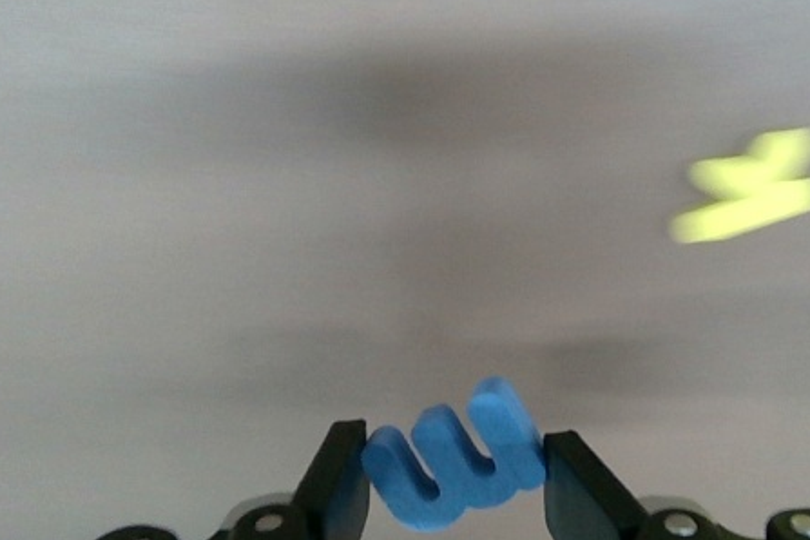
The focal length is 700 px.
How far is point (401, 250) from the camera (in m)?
0.21
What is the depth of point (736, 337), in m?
0.20
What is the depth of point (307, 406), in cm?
22.5
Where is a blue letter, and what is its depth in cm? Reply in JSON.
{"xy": [453, 462], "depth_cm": 14.2}
